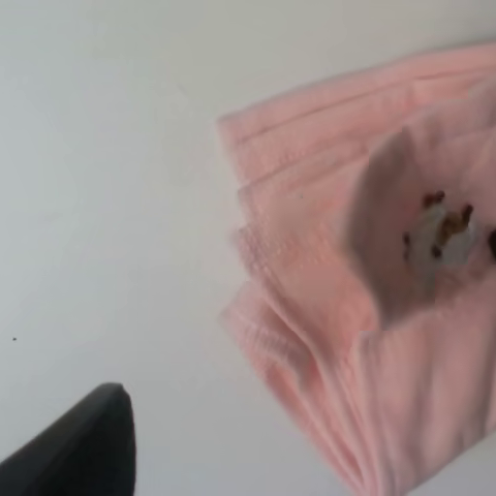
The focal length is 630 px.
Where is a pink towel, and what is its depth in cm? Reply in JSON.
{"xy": [384, 309], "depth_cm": 21.5}
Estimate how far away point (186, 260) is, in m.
0.246
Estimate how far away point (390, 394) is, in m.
0.226
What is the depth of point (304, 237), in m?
0.232
